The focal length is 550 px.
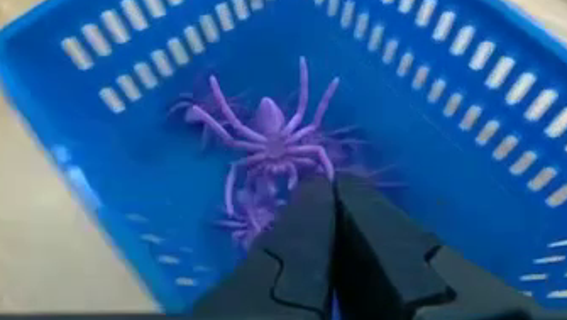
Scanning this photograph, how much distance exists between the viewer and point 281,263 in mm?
71

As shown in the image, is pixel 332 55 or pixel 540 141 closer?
pixel 540 141

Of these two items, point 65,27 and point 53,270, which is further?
point 53,270

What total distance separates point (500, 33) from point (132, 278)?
133 millimetres

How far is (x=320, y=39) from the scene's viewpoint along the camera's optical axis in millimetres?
206

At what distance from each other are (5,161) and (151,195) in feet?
0.186

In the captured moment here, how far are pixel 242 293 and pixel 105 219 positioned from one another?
0.071m

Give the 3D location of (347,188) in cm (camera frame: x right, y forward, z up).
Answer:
(1.1, 9.8, -0.5)

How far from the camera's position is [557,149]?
15.7 centimetres

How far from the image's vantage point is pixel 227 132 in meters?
0.197

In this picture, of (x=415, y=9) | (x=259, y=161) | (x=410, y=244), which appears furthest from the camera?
(x=259, y=161)

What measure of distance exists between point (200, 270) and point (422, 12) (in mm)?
106

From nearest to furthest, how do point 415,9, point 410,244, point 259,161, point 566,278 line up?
point 410,244 → point 566,278 → point 415,9 → point 259,161

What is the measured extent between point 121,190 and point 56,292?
0.037 metres

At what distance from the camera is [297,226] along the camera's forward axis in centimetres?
8.2

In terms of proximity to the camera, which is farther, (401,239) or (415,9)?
(415,9)

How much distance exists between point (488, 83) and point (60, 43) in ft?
0.413

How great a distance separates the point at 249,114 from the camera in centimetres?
19.9

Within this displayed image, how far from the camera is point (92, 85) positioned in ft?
0.575

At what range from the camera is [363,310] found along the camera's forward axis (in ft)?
0.268

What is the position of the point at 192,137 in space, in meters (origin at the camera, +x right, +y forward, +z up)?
(-0.032, 0.196, 0.008)

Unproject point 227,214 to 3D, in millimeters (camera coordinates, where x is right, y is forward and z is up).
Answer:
(-19, 186, -18)

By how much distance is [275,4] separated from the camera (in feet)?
0.674
